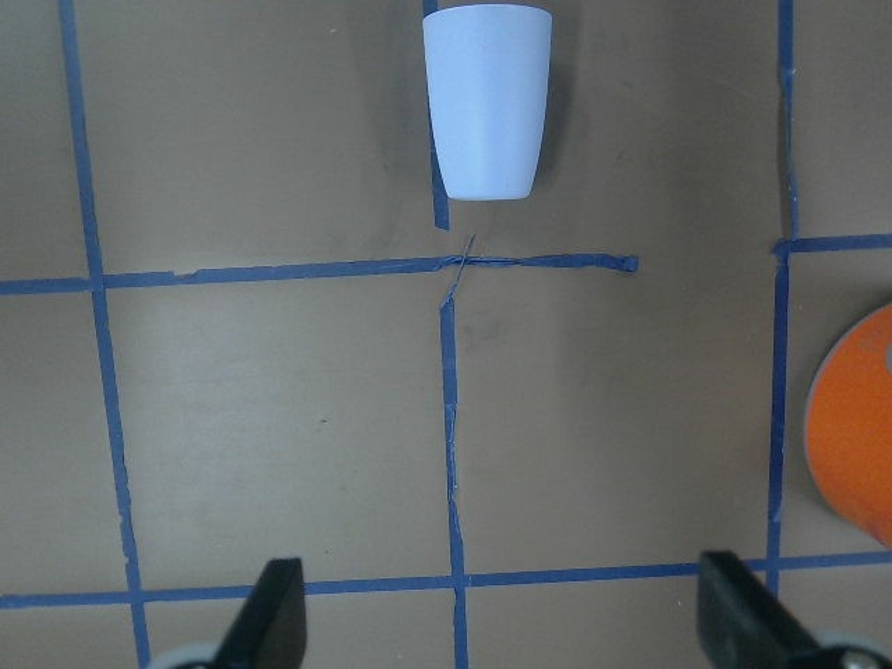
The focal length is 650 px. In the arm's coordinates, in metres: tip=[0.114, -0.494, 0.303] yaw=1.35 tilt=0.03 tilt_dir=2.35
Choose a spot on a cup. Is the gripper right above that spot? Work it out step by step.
Cup: at (488, 96)
Going straight down, the gripper lands at: (463, 381)
Offset right in the image: about 0.016 m
Offset up in the image: about 0.180 m
Image right, in the arm's axes = (cos(yaw), sin(yaw)) = (cos(1.35), sin(1.35)) = (0.219, 0.976)
Image up, in the arm's axes = (-sin(yaw), cos(yaw)) = (-0.976, 0.219)
Move = offset right * image right + offset up * image up = 0.016 * (0.219, 0.976) + 0.180 * (-0.976, 0.219) = (-0.172, 0.055) m
Target = tip + move = (0.114, -0.494) + (-0.172, 0.055) = (-0.058, -0.439) m
Distance to move = sqrt((-0.172)^2 + 0.055^2) = 0.181 m
Lined up (within 0.02 m)? 0.181 >= 0.02, so no
